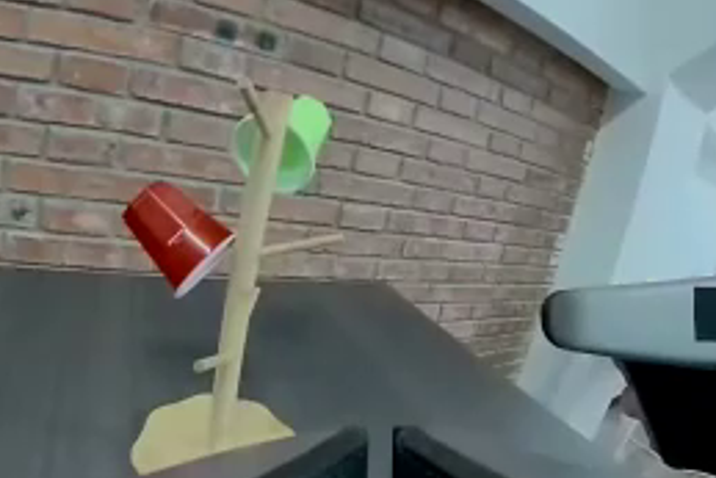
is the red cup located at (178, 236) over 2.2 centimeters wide Yes
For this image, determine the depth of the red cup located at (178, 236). ~30.2 centimeters
